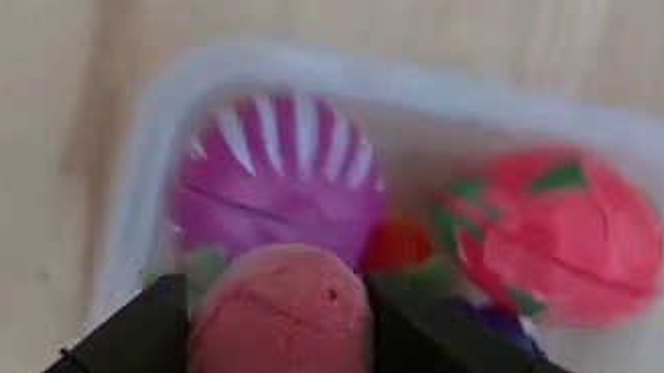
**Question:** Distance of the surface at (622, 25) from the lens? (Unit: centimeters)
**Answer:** 22.0 centimeters

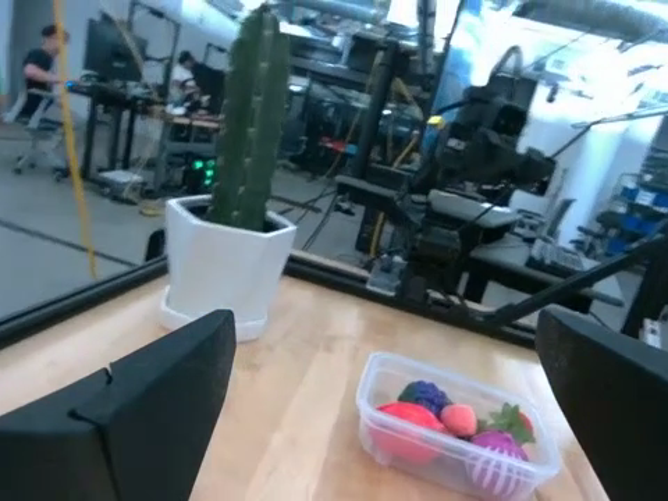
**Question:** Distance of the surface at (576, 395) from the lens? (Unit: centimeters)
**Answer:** 8.9 centimeters

